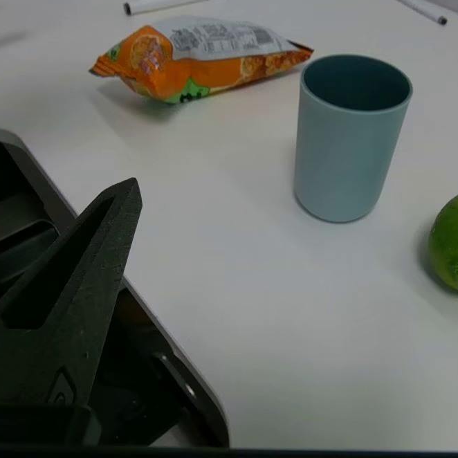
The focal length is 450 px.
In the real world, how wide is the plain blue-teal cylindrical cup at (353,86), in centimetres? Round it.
That'd be about 7 centimetres.
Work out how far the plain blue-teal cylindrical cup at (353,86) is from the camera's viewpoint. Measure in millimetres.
327 millimetres.
